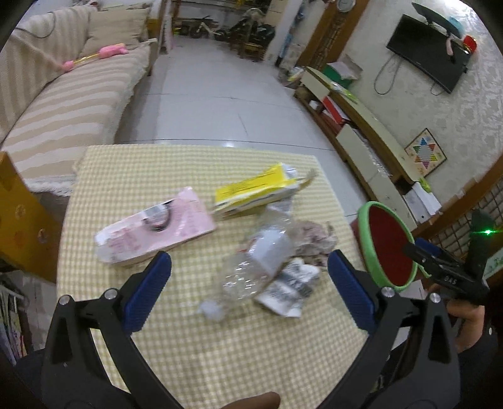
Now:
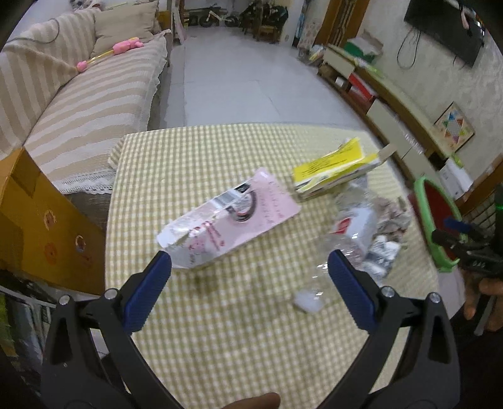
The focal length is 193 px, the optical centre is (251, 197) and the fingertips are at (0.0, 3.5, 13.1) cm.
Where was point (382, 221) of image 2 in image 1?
[302, 244]
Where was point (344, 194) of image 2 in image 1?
[265, 216]
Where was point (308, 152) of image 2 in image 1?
[243, 174]
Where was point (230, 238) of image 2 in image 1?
[145, 244]
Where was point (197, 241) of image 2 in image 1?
[115, 243]
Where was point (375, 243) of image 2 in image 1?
[289, 265]
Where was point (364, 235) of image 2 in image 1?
[269, 256]
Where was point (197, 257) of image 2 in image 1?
[115, 256]
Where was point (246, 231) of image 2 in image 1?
[160, 240]
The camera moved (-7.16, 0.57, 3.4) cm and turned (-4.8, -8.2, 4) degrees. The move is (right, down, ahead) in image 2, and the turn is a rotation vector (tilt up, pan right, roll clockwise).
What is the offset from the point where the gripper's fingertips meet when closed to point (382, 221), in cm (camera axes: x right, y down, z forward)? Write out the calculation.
In image 1: (302, 244)
Lens distortion: too large to triangulate
Depth by eye: about 21.9 cm
Right of the camera: about 18.0 cm
Down from the camera: about 3.3 cm
From the fingertips = (right, down, depth) - fingertips = (18.0, 3.3, 21.9) - (0.0, 3.5, 13.1) = (18.0, -0.2, 8.8) cm
Between the fingers? no
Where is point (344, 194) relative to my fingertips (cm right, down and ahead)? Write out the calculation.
In image 1: (265, 216)
Lens distortion: too large to triangulate
Depth by eye: about 24.8 cm
Right of the camera: about 13.0 cm
Down from the camera: about -0.4 cm
From the fingertips = (right, down, depth) - fingertips = (13.0, -0.4, 24.8) - (0.0, 3.5, 13.1) = (13.0, -3.9, 11.7) cm
Between the fingers? no
